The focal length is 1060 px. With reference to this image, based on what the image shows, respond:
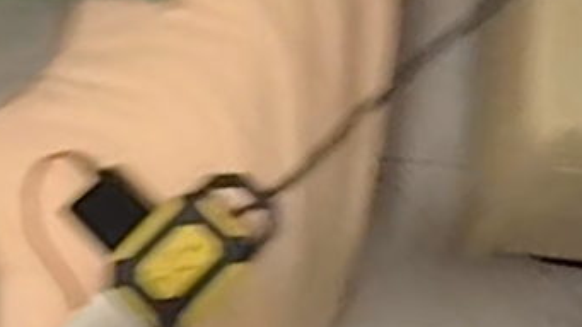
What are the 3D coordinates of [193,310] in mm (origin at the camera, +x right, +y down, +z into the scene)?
(-77, 117, 843)

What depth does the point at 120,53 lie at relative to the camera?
906 millimetres

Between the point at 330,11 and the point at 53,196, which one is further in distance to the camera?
the point at 330,11

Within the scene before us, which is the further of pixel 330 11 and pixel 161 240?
pixel 330 11

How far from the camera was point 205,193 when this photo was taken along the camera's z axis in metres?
0.87

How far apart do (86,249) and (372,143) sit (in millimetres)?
384

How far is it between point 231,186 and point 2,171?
19.3 cm

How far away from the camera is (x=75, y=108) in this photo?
897 millimetres

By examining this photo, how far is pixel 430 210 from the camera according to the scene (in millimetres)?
1363

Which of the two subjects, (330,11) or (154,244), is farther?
(330,11)

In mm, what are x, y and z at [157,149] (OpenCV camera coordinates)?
(-111, -12, 888)

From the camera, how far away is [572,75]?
0.88 m

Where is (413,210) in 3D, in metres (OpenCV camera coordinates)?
(0.156, 0.060, 1.359)

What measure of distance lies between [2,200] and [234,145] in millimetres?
200

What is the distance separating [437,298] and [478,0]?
15.55 inches

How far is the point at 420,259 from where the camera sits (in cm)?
134.7

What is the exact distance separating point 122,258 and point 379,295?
0.55 m

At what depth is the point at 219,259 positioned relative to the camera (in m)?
0.84

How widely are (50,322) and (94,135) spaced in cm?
15.9

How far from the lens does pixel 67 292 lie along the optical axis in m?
0.86

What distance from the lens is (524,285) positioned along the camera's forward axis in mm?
1329
